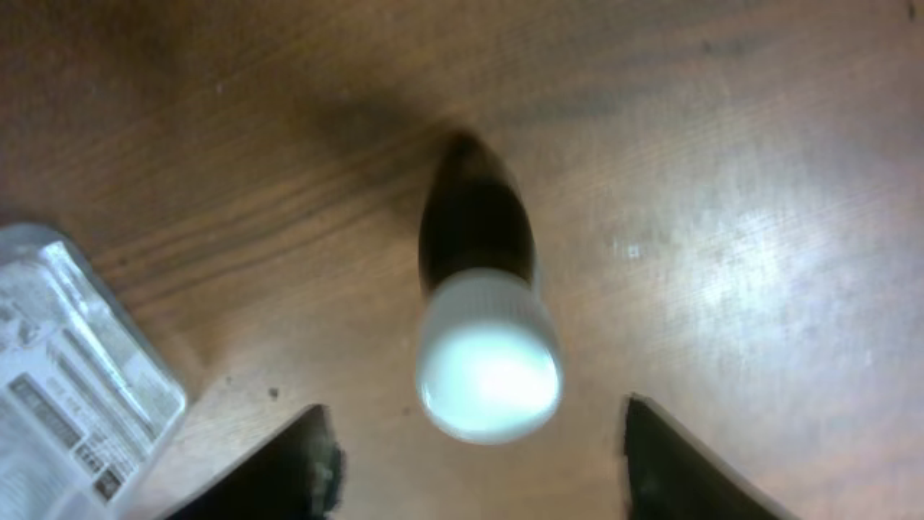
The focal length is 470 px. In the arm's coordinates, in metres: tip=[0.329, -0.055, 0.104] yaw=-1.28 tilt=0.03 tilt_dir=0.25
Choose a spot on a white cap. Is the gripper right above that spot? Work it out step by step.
White cap: pixel (488, 363)
Spot straight below the gripper: (456, 426)
Gap right in the image: about 0.006 m
Gap up in the image: about 0.017 m
Image right, in the arm's axes = (cos(yaw), sin(yaw)) = (cos(-1.28), sin(-1.28)) = (0.287, -0.958)
Image up, in the arm's axes = (-sin(yaw), cos(yaw)) = (0.958, 0.287)
Move = gap right * image right + gap up * image up = 0.006 * (0.287, -0.958) + 0.017 * (0.958, 0.287) = (0.018, -0.001) m
New position = tip + move = (0.329, -0.055) + (0.018, -0.001) = (0.347, -0.056) m
Length of the move = sqrt(0.018^2 + (-0.001)^2) = 0.018 m
Lined up (within 0.02 m)? 0.018 < 0.02, so yes
